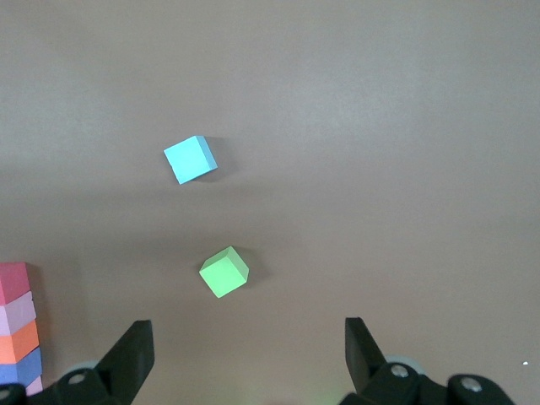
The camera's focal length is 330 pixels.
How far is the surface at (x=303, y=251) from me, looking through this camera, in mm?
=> It's about 615 mm away.
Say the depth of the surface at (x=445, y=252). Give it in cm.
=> Depth: 60.9 cm.
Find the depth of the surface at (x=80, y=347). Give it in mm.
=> About 667 mm from the camera.
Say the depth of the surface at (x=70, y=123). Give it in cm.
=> It's 57.9 cm away.
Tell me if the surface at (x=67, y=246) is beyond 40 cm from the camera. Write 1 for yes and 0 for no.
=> 1
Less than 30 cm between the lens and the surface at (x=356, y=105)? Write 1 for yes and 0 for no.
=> 0
